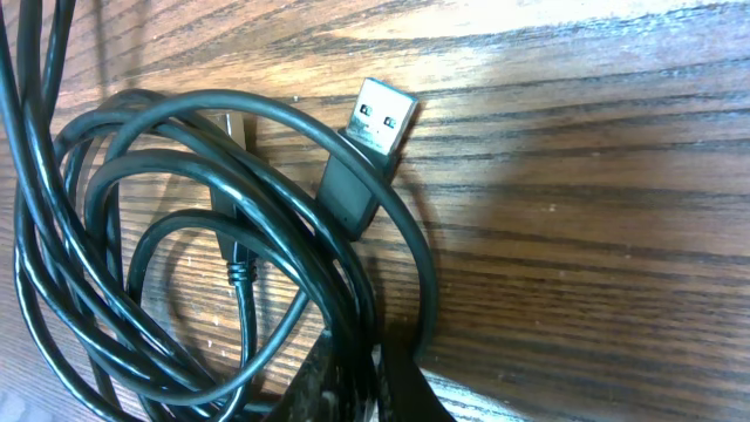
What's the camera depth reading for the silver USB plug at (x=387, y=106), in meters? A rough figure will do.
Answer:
0.09
